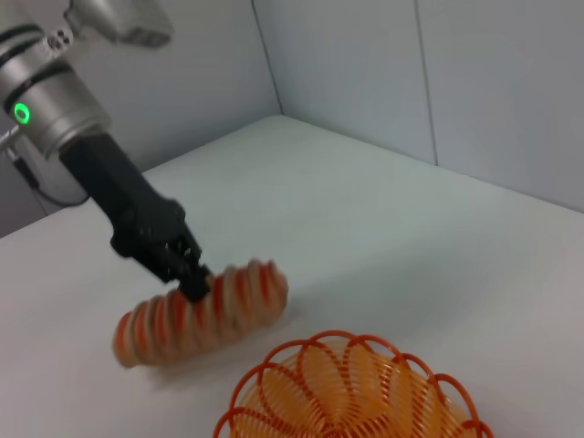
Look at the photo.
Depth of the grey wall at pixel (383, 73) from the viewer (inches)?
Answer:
26.0 inches.
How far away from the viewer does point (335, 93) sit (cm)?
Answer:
About 78.9 centimetres from the camera.
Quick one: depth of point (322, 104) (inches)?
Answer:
33.0 inches or so.
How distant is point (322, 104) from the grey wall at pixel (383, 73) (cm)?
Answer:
My estimate is 18.9 centimetres.
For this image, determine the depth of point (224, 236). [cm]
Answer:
Point (224, 236) sits about 65.1 centimetres away.
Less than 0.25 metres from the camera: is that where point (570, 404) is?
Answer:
no
